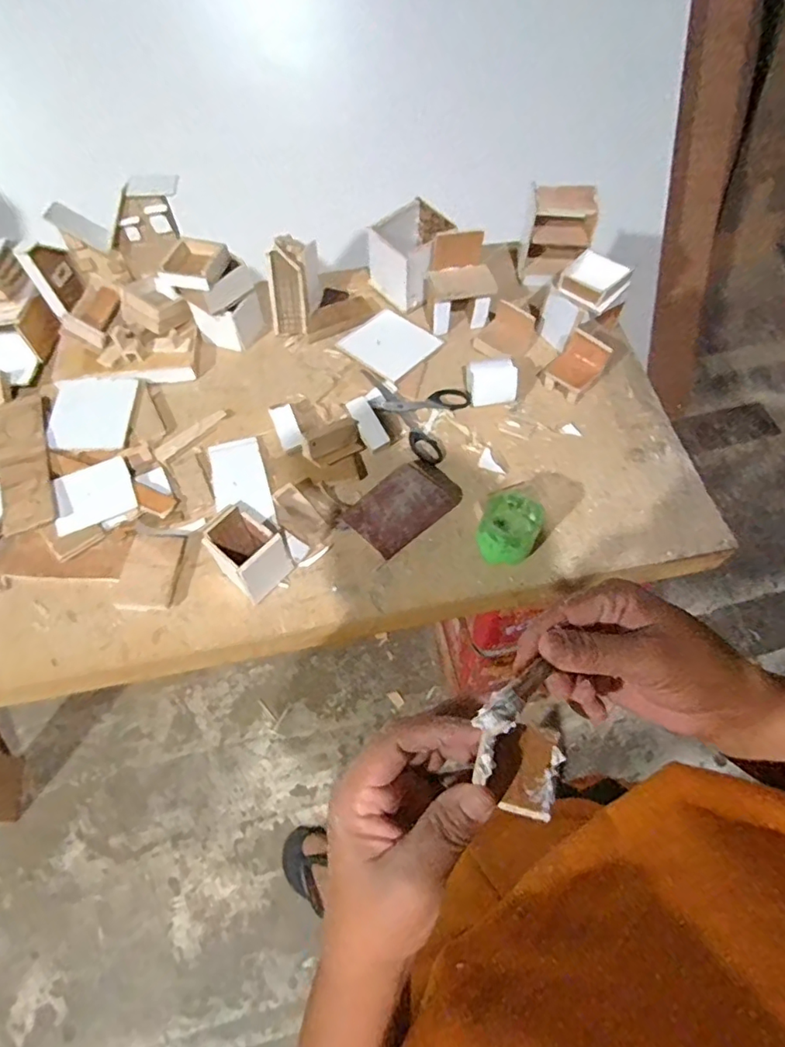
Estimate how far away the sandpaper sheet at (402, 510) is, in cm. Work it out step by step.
Opposite edges: (363, 539), (444, 473)
Real size parallel to the image plane ≈ 11.2 cm
Apparent size = √((444 − 363)² + (539 − 473)²) = 104 px
Focal length ≈ 550 px
Depth = focal length × real size ÷ apparent size = 550 × 11.2 ÷ 104 = 59.2 cm
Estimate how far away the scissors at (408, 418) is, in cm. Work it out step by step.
Opposite edges: (368, 402), (471, 402)
Real size parallel to the image plane ≈ 12.6 cm
Apparent size = 471 − 368 = 103 px
Depth = focal length × real size ÷ apparent size = 550 × 12.6 ÷ 103 = 67.3 cm
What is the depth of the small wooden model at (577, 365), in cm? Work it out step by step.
Opposite edges: (599, 339), (558, 391)
Real size parallel to the image plane ≈ 8.1 cm
Apparent size = √((599 − 558)² + (391 − 339)²) = 66 px
Depth = focal length × real size ÷ apparent size = 550 × 8.1 ÷ 66 = 67.5 cm
